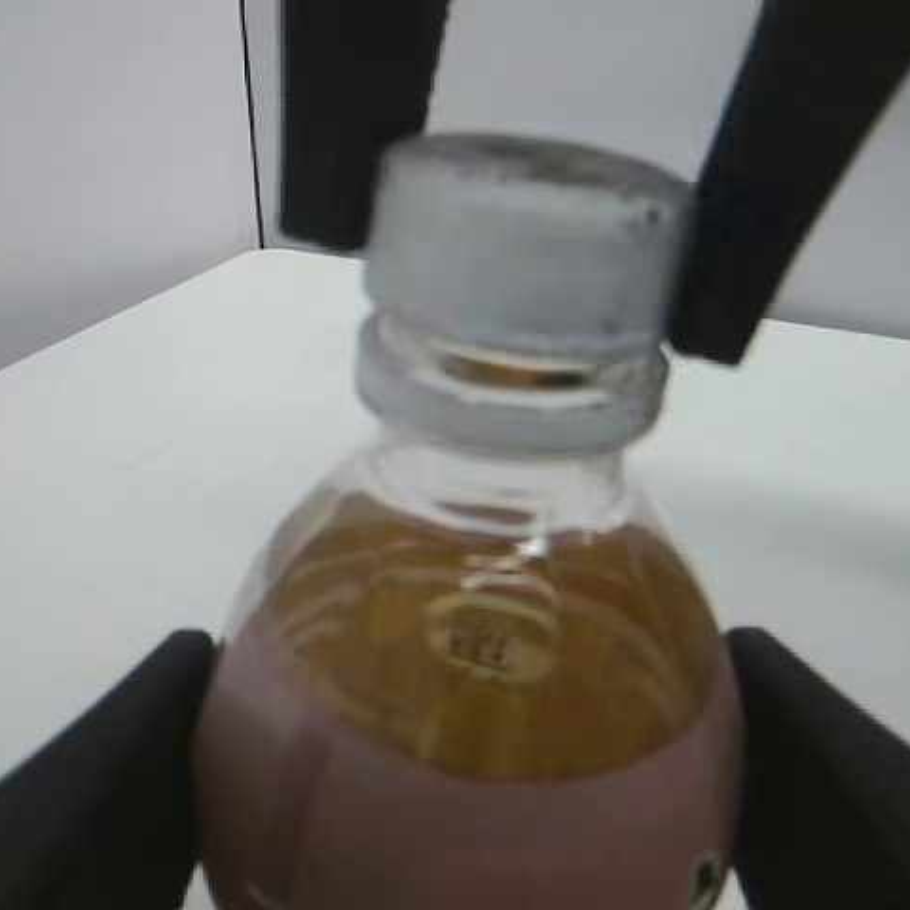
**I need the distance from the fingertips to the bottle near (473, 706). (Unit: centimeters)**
roughly 3 cm

